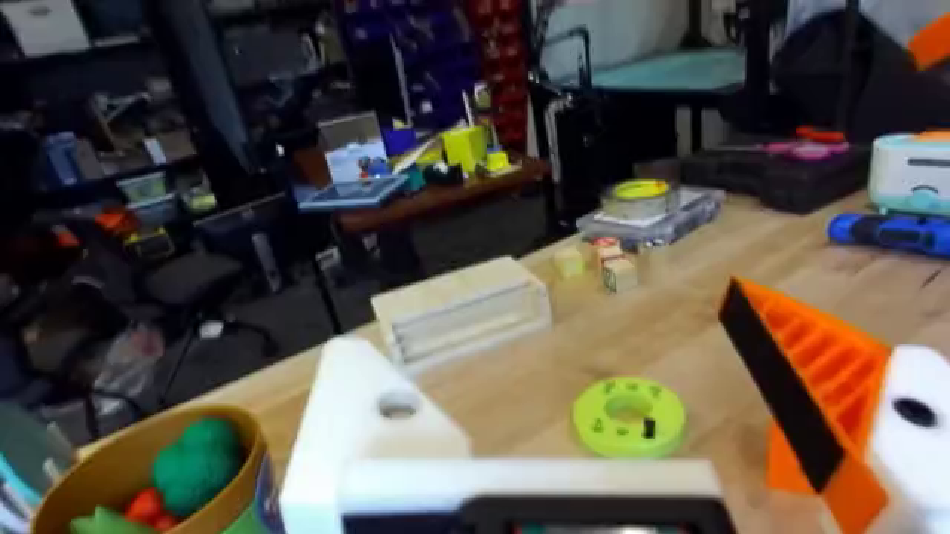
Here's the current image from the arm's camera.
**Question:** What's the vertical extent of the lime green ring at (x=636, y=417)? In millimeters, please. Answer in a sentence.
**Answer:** I'd say 25 mm.

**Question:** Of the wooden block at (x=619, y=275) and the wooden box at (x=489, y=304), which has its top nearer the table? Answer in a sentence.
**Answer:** The wooden block is less tall.

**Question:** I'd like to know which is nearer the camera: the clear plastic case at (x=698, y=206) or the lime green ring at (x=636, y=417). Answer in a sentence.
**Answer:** The lime green ring sits closer.

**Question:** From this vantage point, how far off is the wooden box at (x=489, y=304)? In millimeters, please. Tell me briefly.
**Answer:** 611 mm from the camera.

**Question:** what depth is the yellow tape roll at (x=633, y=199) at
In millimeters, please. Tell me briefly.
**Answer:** 767 mm from the camera.

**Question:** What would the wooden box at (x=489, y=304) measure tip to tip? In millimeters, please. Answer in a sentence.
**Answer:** I'd say 182 mm.

